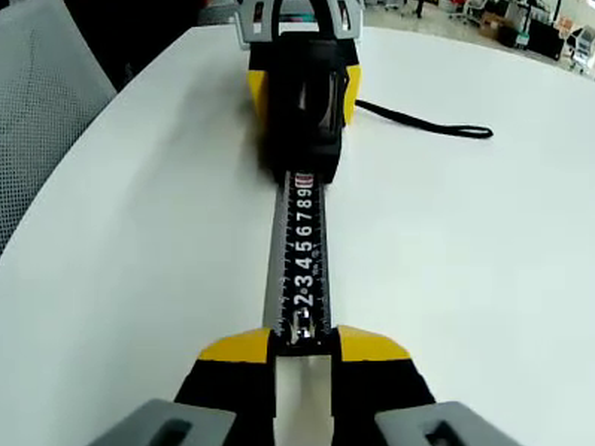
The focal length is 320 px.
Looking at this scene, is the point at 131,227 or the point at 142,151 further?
the point at 142,151

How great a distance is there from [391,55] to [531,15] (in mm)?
4926

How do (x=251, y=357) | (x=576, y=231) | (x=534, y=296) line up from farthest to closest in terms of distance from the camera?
(x=576, y=231), (x=534, y=296), (x=251, y=357)

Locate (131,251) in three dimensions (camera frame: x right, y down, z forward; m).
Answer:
(-0.098, 0.019, 0.169)

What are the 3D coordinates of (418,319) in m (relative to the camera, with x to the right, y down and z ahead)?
(0.060, 0.051, 0.147)

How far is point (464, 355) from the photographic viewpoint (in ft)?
0.434

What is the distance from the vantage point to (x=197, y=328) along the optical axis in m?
0.143

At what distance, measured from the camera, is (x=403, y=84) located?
31.9 centimetres

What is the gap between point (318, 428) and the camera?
4.49 inches

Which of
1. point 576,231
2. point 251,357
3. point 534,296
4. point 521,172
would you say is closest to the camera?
point 251,357

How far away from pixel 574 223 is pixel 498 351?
5.81 inches

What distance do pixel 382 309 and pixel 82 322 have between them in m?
0.159

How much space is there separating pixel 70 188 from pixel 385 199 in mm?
236

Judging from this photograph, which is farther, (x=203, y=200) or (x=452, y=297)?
(x=203, y=200)

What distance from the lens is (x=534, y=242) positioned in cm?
17.5

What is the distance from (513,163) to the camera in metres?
0.232

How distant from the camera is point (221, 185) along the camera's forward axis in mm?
207

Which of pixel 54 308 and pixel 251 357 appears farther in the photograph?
pixel 54 308

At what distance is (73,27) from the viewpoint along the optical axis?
0.771 feet

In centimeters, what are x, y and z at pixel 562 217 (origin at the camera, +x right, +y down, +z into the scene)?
(21.5, 0.4, 19.0)

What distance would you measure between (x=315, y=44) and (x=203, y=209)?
0.122 m

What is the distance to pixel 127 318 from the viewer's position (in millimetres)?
143

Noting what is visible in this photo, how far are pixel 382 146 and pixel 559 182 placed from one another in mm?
180
